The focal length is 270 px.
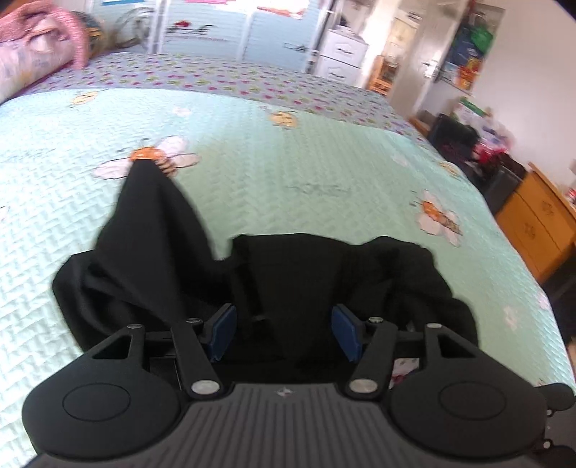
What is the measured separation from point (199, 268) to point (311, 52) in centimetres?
230.0

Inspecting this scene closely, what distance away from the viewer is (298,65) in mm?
1892

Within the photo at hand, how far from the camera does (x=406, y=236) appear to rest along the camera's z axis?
0.418 metres

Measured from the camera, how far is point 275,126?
1.913 ft

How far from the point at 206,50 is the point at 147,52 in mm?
518

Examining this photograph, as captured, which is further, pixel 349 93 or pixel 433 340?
pixel 349 93

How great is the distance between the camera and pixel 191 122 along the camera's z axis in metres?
0.503

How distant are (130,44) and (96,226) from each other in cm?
227.0

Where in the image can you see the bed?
(323, 169)

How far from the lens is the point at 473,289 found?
1.224ft

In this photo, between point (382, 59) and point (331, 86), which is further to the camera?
point (382, 59)

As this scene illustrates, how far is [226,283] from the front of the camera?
0.203 metres

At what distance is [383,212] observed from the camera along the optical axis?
1.473 feet

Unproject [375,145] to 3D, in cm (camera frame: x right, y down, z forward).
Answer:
(25.7, -27.5, 68.1)

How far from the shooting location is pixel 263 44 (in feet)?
5.645

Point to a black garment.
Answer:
(323, 273)

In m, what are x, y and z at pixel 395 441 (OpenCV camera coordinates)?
(0.023, 0.040, 0.039)

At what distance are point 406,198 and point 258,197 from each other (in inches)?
12.75

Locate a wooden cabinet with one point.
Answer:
[540, 230]

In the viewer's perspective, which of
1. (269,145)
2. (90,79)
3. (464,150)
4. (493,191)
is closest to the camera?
(269,145)
